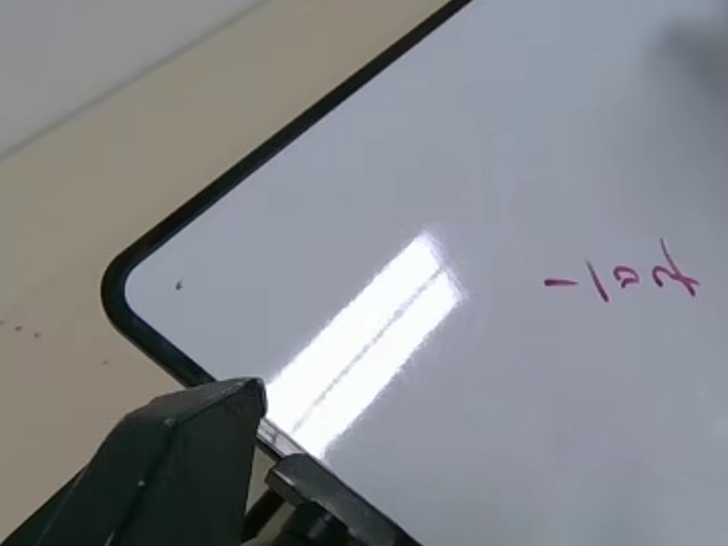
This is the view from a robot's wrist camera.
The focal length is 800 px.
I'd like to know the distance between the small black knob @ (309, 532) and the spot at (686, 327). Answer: I'd say 0.130 m.
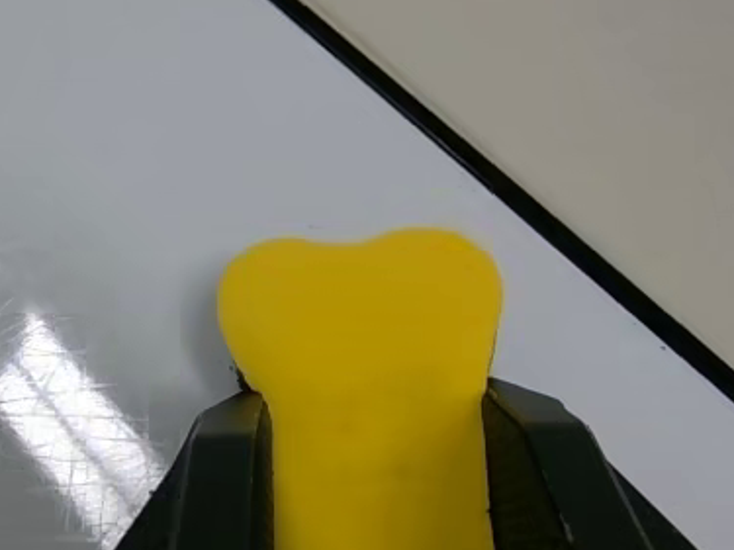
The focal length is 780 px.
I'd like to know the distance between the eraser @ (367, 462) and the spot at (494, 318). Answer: I'd say 0.026 m.
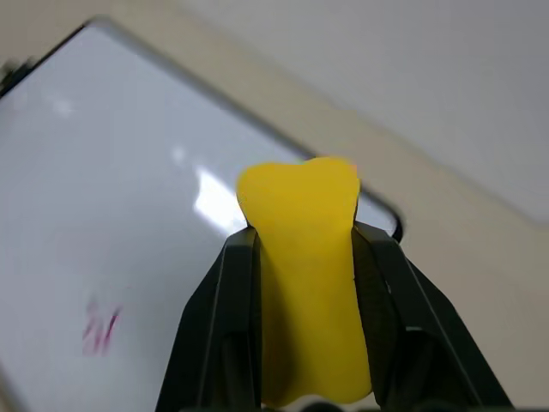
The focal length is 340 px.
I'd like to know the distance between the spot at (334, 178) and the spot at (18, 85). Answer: I'd say 0.263 m.
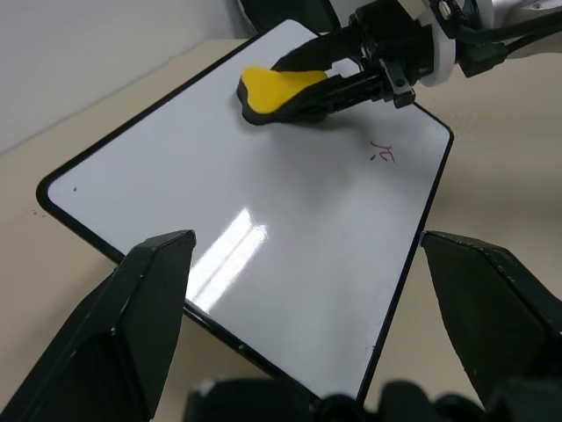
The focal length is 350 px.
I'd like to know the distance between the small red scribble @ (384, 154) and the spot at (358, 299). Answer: I'd say 0.127 m.
